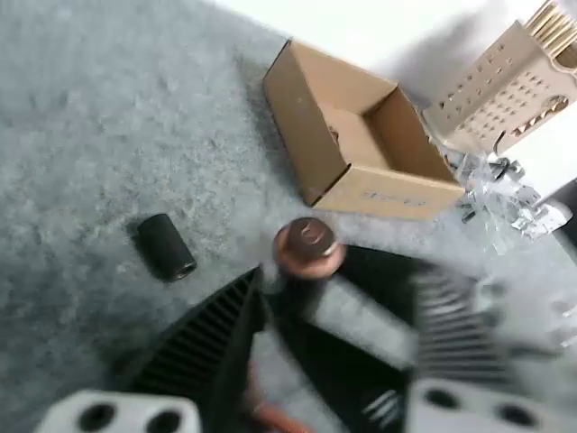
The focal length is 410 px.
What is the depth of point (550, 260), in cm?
48.4
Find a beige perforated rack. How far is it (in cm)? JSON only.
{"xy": [505, 86], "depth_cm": 54.5}
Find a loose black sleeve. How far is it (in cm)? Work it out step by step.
Location: (166, 244)
Edges: (144, 218), (181, 278)
Apparent size = sqrt((181 - 144)^2 + (278 - 218)^2) = 70 px
True size ≈ 3.6 cm
Distance from the camera = focal length * true size / apparent size = 410 * 3.6 / 70 = 21.1 cm
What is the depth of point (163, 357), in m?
0.091
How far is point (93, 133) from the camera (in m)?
0.241
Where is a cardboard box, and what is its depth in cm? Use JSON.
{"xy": [297, 117], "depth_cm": 33.0}
